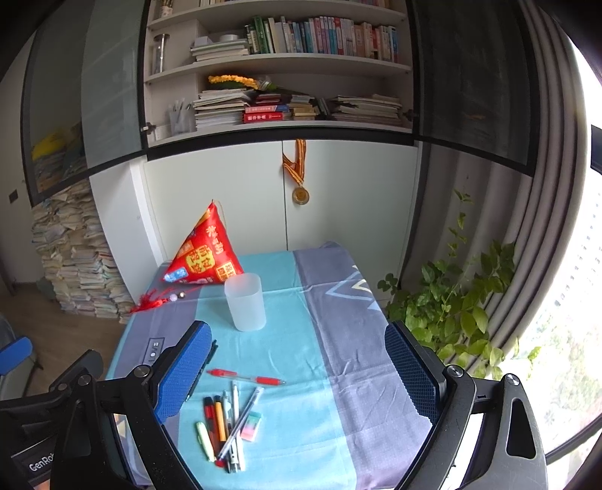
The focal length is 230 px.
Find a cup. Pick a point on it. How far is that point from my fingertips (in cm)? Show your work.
Where the fingertips would meet: at (300, 321), depth ≈ 12.9 cm
Cup: at (254, 320), depth ≈ 42.7 cm
Forward = object depth − fingertip depth = 42.7 − 12.9 = 29.8 cm
Right of the fingertips ≈ -8.7 cm
Down from the fingertips ≈ 8.4 cm
Straight-line distance = √(forward² + right² + down²) = √(29.8² + (-8.7)² + 8.4²) = 32.2 cm
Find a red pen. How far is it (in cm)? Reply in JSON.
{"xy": [220, 373], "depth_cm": 34.8}
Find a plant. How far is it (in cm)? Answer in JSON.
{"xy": [446, 317], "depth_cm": 57.9}
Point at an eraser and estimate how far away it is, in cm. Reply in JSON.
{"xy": [251, 426], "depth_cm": 26.9}
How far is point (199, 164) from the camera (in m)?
0.710
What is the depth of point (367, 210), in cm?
87.5
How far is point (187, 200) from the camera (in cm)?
77.1
